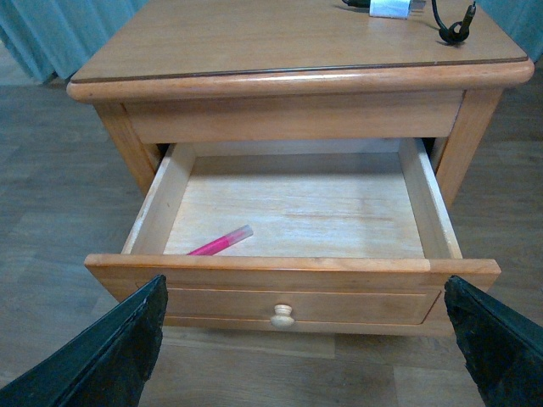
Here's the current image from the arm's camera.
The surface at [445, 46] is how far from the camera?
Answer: Approximately 35.0 cm.
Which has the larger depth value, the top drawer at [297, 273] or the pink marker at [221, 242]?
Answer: The pink marker is the farther one.
